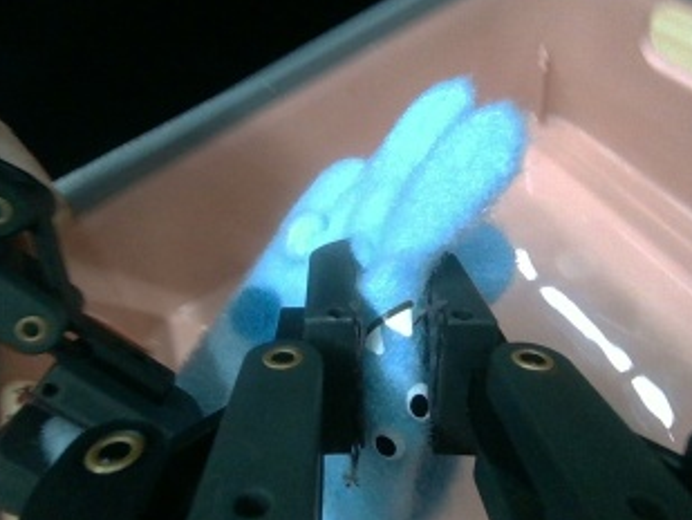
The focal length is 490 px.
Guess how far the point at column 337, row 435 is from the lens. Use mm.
79mm
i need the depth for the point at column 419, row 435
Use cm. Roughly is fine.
8cm
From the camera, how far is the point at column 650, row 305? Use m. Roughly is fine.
0.19m
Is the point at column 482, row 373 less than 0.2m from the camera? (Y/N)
Y
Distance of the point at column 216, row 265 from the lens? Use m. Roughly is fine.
0.23m
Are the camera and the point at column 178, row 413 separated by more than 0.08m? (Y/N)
Y
